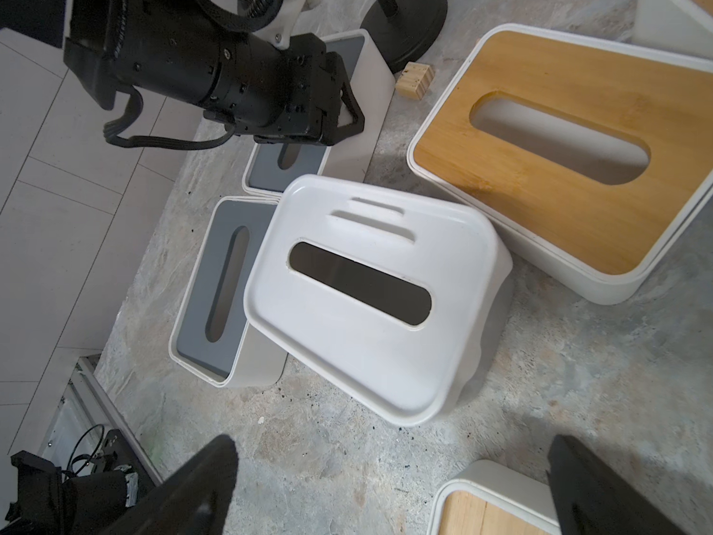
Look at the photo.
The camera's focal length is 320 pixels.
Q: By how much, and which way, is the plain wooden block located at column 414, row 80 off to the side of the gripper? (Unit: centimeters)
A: right by 2.0 cm
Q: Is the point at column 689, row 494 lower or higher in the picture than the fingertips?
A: lower
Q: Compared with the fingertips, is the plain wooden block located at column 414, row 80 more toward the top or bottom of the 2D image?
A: top
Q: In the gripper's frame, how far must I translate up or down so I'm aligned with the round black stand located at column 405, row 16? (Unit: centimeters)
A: up by 16.3 cm
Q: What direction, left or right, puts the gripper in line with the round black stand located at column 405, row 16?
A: right
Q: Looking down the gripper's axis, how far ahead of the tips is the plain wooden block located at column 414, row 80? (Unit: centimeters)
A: 32.4 cm
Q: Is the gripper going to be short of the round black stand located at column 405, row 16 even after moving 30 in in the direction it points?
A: no
